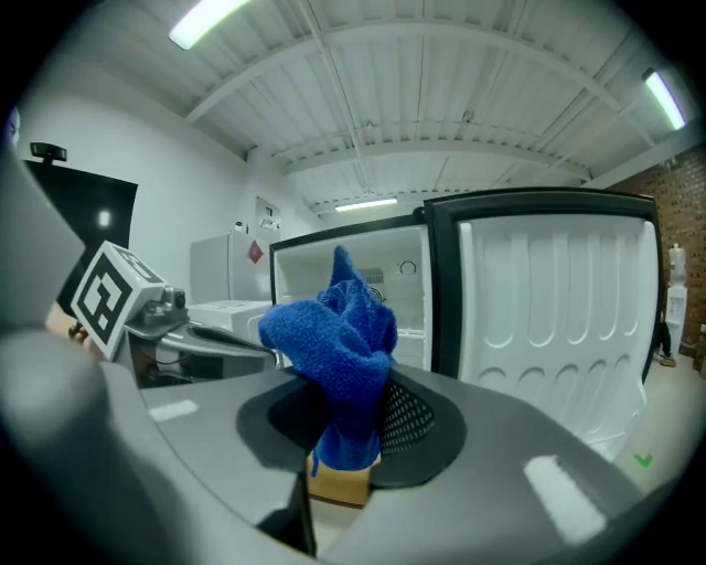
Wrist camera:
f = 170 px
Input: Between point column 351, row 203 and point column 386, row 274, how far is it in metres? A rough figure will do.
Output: 2.94 m
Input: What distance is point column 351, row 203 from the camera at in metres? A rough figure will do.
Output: 3.05 m
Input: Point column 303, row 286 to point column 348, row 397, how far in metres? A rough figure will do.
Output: 0.43 m
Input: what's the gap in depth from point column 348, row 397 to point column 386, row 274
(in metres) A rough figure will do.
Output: 0.42 m
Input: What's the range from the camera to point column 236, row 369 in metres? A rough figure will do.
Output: 0.11 m
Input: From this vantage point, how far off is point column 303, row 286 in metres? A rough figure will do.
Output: 0.47 m
